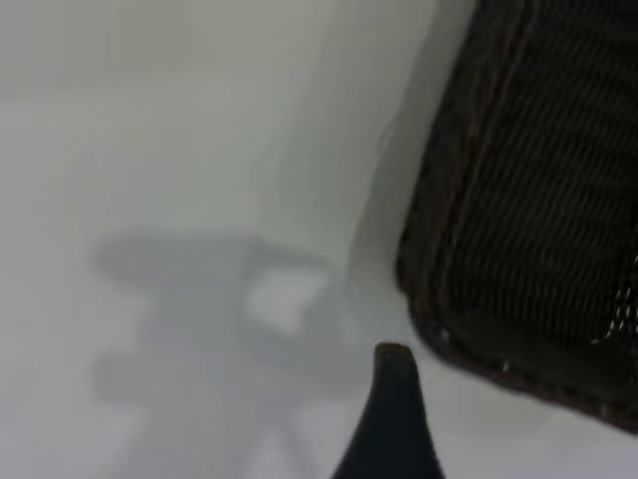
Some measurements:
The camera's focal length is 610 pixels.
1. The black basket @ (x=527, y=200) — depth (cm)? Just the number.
36.6
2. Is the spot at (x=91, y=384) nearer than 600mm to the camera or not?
Yes
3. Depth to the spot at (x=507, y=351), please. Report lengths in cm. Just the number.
29.2
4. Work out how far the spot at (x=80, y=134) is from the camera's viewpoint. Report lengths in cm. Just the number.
36.4
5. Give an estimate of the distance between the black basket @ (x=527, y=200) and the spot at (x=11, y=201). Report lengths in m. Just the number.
0.301
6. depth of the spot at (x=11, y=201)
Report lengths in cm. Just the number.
35.5
